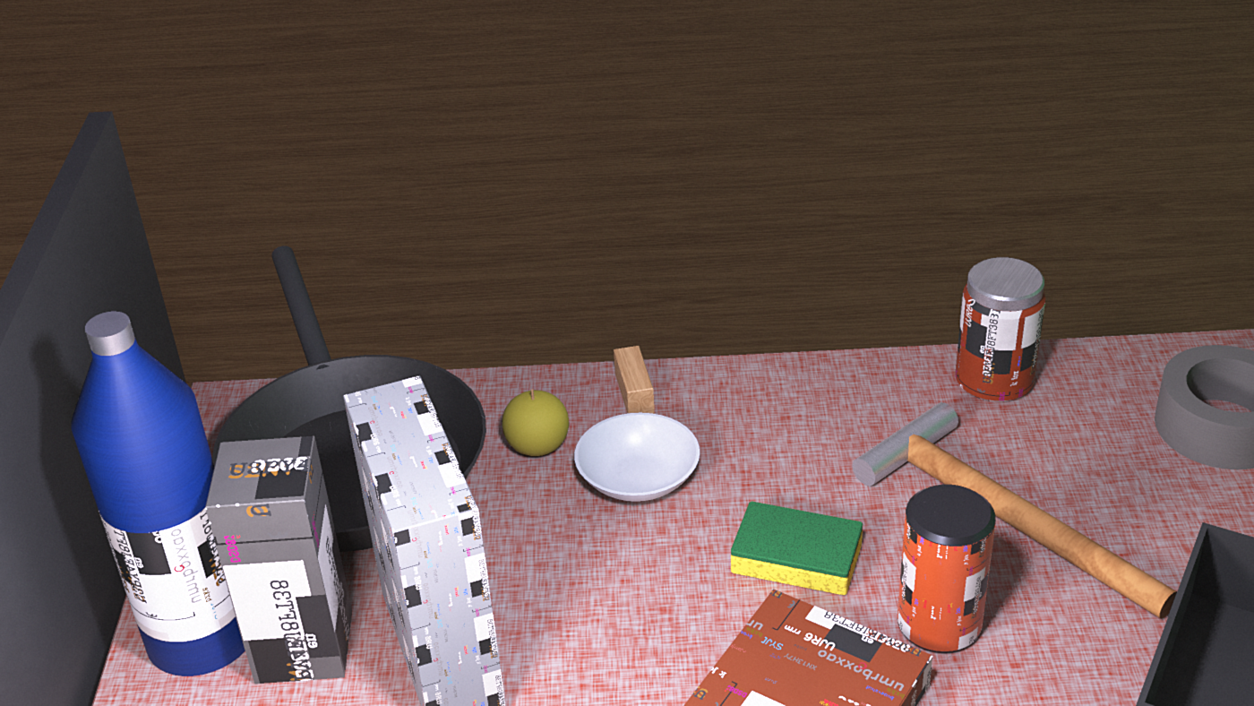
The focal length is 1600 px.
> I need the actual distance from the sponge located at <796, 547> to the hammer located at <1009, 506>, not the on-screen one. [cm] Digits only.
19
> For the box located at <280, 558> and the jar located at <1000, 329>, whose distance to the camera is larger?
jar
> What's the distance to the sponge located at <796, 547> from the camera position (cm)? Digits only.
130
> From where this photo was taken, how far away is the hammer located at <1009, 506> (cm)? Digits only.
133
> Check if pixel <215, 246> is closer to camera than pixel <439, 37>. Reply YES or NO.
YES
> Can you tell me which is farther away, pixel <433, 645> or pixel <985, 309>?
pixel <985, 309>
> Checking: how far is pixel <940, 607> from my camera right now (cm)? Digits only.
121
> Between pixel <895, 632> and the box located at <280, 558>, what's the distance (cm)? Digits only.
48
